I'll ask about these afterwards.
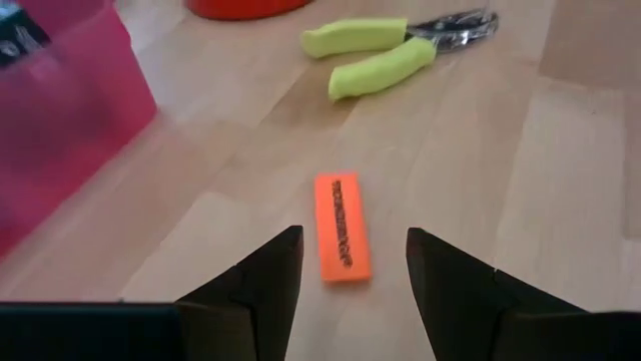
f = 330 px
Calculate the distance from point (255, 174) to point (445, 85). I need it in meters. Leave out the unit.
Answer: 0.131
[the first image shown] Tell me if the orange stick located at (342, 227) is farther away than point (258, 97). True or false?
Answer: False.
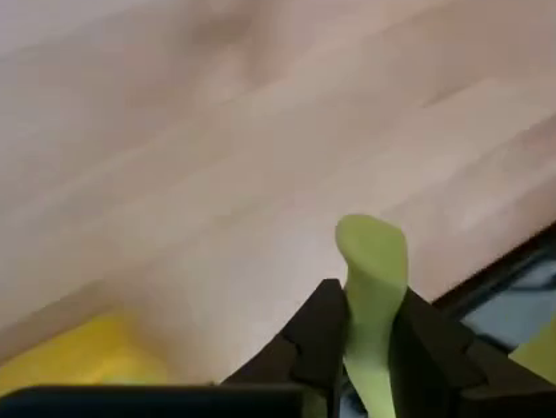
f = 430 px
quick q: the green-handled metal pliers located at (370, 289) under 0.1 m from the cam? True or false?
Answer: True.
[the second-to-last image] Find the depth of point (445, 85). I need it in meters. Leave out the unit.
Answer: 0.206
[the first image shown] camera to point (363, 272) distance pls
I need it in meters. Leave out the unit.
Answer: 0.131
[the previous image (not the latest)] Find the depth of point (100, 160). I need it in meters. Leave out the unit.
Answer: 0.187
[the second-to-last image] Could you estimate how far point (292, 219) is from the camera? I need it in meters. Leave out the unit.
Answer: 0.159
